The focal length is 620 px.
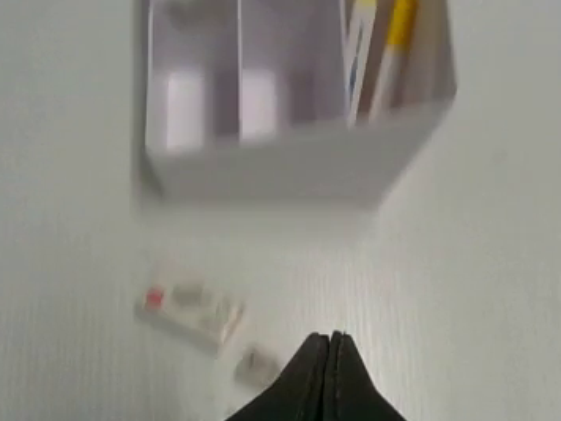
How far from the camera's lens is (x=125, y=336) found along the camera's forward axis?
363mm

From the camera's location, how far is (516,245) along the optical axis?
399mm

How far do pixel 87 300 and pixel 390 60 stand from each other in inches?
8.70

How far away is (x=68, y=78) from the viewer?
0.416m

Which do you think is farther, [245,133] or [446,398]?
[446,398]

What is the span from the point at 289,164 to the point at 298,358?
225 mm

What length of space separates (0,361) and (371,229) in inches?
9.01

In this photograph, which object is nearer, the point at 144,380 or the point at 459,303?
the point at 144,380

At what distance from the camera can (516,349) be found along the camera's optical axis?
0.375 meters

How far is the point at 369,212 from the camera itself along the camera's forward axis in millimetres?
399

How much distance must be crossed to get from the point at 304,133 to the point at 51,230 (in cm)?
17.2

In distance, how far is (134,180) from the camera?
0.396 m

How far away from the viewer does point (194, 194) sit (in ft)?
1.268

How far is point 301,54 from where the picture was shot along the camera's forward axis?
0.409 metres

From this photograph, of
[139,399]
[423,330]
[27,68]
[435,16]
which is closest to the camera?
[435,16]

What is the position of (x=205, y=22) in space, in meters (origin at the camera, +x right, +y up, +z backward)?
(-0.042, 0.108, -0.381)

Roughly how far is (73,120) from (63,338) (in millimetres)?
135

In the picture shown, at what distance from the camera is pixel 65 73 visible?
41.7cm

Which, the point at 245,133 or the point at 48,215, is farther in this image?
the point at 48,215

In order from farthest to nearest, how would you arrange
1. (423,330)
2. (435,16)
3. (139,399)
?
(423,330) → (139,399) → (435,16)

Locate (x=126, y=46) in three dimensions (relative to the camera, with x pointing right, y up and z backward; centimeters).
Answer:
(-9.8, 10.4, -42.7)

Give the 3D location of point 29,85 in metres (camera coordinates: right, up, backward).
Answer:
(-0.154, 0.075, -0.413)

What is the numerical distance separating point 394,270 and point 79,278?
18.9 cm
